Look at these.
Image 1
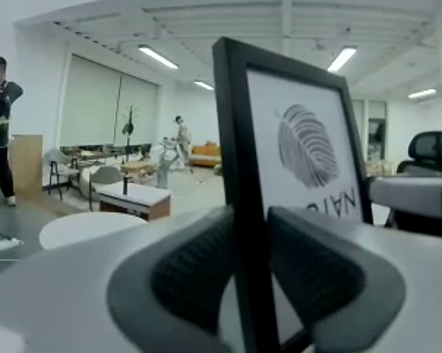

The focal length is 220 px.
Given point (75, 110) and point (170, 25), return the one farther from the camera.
point (75, 110)
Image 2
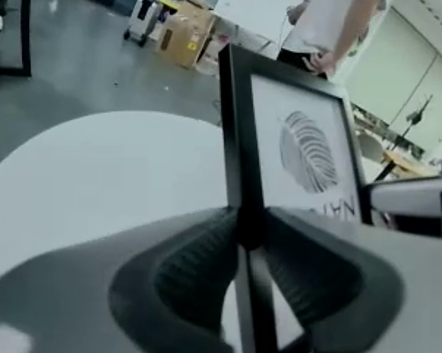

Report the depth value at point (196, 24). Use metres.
2.17
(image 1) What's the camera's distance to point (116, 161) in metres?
5.31
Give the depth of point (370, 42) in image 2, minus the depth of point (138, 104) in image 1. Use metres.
-3.16
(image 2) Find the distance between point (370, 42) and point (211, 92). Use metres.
2.86
